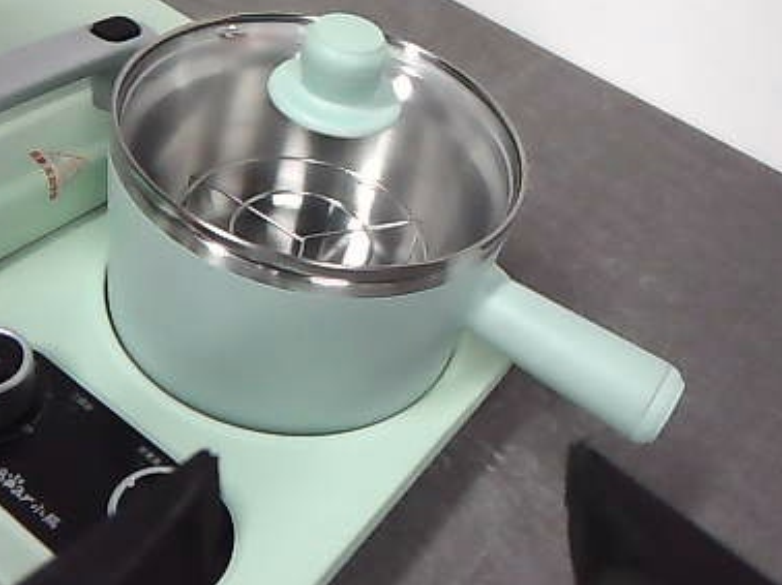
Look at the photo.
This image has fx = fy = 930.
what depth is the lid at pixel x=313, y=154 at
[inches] Its depth is about 16.3 inches.
